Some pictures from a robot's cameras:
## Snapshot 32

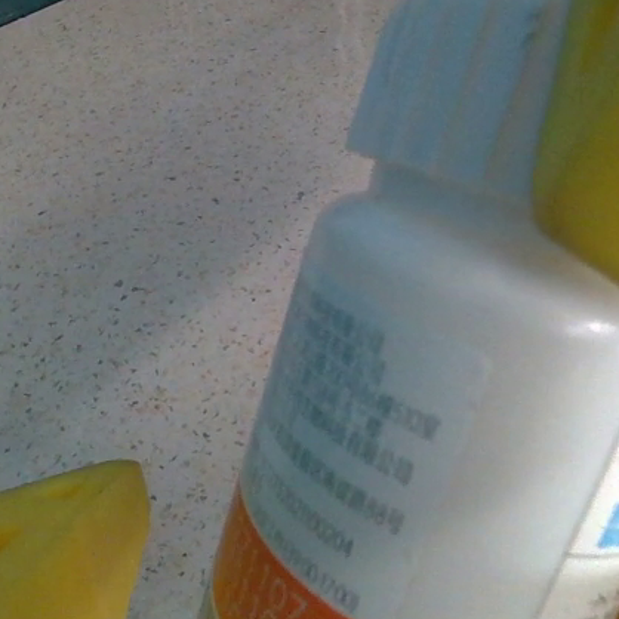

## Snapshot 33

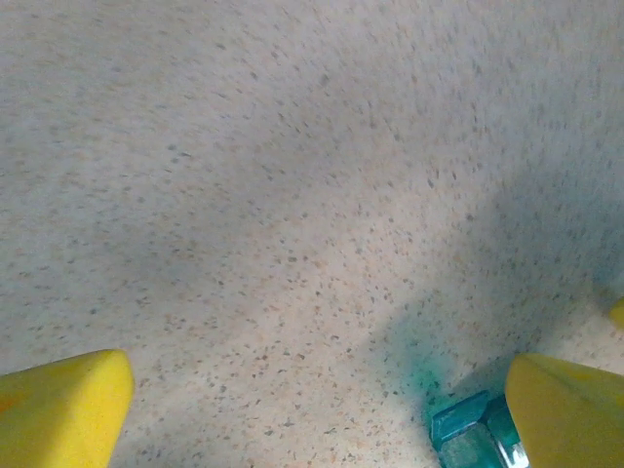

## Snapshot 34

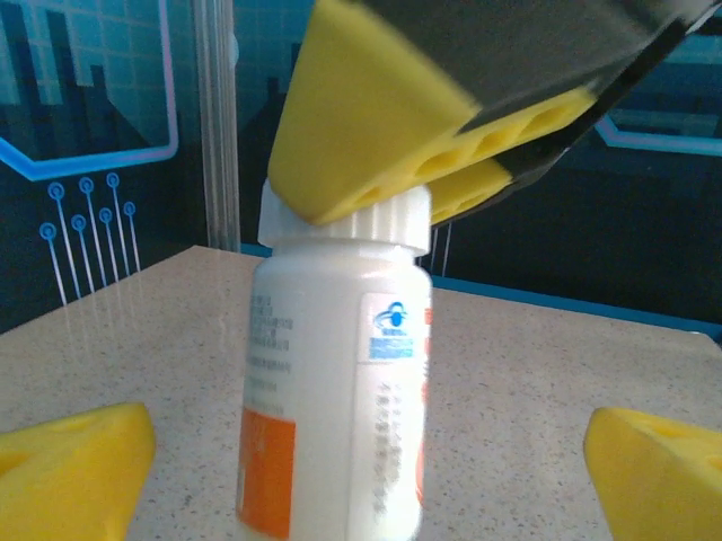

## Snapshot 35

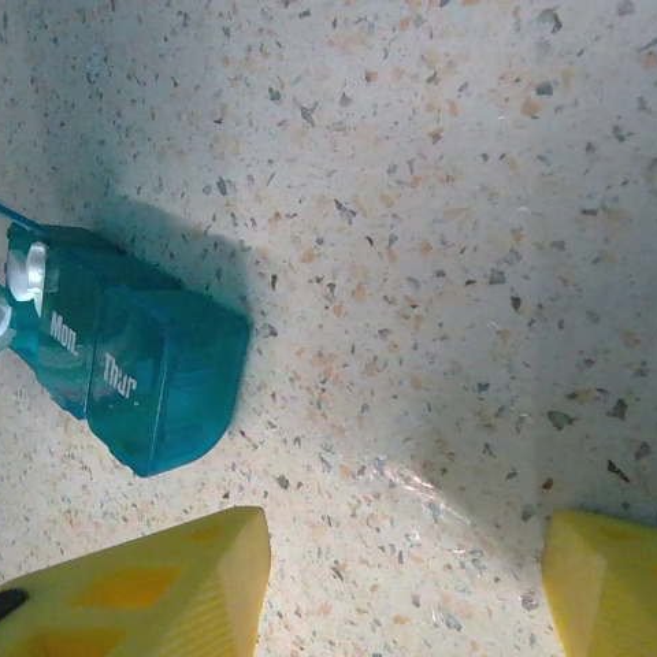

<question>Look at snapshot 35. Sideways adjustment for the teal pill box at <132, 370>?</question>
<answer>6.3 centimetres left</answer>
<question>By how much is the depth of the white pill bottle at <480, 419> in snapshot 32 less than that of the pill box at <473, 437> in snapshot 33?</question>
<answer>15.8 centimetres</answer>
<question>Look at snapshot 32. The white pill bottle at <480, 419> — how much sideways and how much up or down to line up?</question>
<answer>1.0 centimetres right; 4.6 centimetres up</answer>
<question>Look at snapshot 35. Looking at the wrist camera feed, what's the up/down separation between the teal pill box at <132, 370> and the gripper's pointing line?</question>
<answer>1.1 centimetres up</answer>
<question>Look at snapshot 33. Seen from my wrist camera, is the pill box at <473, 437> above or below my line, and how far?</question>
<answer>11.3 centimetres down</answer>
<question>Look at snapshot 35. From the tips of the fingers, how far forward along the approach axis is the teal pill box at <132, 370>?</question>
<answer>3.6 centimetres</answer>
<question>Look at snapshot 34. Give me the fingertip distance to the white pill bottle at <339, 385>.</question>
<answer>1.3 centimetres</answer>
